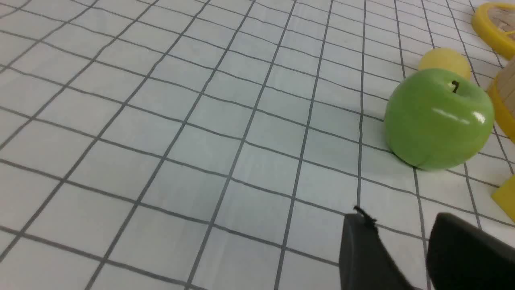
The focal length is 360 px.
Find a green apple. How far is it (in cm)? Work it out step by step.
Location: (438, 119)
Opposite edges: (412, 164), (462, 77)
Size in the image = √((462 − 412)² + (164 − 77)²) = 100 px
Physical size ≈ 7.7 cm
Depth = focal length × physical size / size in the image = 360 × 7.7 / 100 = 27.7 cm
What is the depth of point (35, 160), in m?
0.24
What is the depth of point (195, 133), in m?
0.28
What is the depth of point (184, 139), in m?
0.28
